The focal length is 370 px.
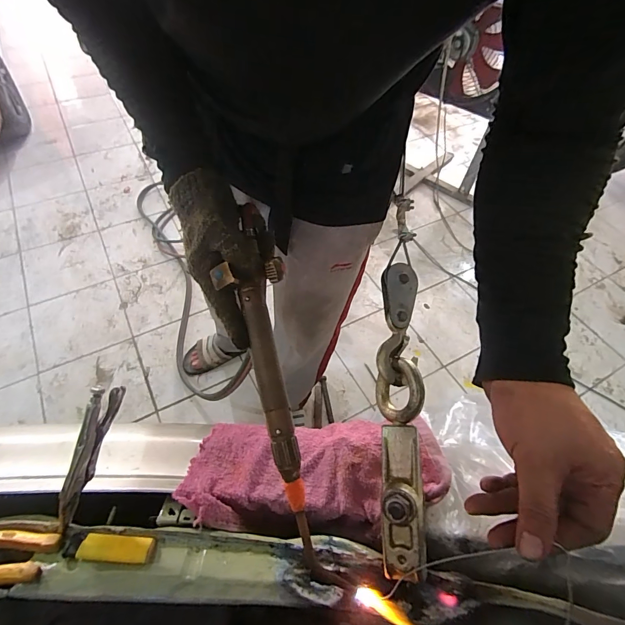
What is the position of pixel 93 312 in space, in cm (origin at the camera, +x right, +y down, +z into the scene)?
(-85.1, -0.1, 142.3)

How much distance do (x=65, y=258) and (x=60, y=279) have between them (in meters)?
0.121

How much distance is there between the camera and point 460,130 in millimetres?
2343

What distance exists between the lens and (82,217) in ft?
5.797

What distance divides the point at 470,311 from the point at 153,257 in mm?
1364

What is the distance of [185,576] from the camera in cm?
34.9

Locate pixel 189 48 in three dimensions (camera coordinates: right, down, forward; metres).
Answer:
(-0.122, -0.262, 0.367)

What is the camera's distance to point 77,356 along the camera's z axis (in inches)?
51.59

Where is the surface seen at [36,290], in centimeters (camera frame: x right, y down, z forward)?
(-112.8, -8.8, 149.8)

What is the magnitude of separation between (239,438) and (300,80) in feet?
1.435

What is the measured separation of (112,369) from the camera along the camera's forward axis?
1.280 metres

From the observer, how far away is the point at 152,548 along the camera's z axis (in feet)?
1.187

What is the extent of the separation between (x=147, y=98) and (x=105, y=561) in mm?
456

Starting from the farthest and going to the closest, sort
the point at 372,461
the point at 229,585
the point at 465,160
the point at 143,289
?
the point at 465,160 > the point at 143,289 > the point at 372,461 > the point at 229,585

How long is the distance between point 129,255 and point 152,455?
134.7 cm

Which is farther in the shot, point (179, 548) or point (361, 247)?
point (361, 247)

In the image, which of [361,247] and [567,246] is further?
[361,247]

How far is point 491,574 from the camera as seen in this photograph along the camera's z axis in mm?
355

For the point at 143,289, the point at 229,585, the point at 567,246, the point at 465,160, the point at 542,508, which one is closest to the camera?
the point at 542,508

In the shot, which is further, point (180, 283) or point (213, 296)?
point (180, 283)

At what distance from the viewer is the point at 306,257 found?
21.83 inches

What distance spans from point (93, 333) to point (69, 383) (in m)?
0.195

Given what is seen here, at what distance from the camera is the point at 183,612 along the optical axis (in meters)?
0.392
